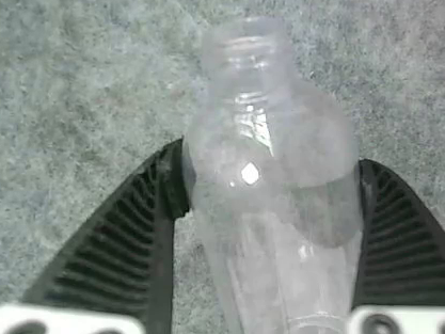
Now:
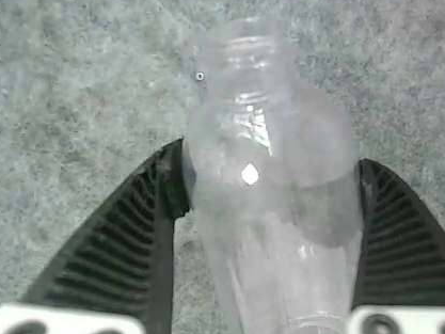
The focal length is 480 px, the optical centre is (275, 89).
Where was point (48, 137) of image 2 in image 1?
[65, 135]
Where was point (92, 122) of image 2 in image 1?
[109, 121]
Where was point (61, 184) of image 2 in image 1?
[76, 182]
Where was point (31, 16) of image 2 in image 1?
[53, 14]
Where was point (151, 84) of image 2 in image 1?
[169, 86]
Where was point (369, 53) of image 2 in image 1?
[386, 62]
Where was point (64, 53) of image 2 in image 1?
[84, 53]
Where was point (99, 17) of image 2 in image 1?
[120, 17]
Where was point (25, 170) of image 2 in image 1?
[40, 167]
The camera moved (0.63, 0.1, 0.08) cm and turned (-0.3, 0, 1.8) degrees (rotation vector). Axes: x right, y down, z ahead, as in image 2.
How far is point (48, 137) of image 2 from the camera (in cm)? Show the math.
Same point in image 1: (65, 135)
Lens distortion: small
Corrected for the turn = (65, 135) rotated by (0.3, 0, -1.8) degrees = (67, 139)
Disparity in x = 67 − 48 = 19 px
Pixels from centre = 67 − 275 = -208 px
Depth = (focal length × move right − pixels from centre × move ahead) / disparity = (480 × 0.63 − (-208) × 0.08) / 19 = (302.4 − (-16.64)) / 19 = 319.04 / 19 = 16.8 cm
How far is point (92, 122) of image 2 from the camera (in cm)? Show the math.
Same point in image 1: (109, 121)
Lens distortion: small
Corrected for the turn = (109, 121) rotated by (0.3, 0, -1.8) degrees = (110, 124)
Disparity in x = 110 − 92 = 18 px
Pixels from centre = 110 − 275 = -165 px
Depth = (focal length × move right − pixels from centre × move ahead) / disparity = (480 × 0.63 − (-165) × 0.08) / 18 = (302.4 − (-13.2)) / 18 = 315.6 / 18 = 17.5 cm
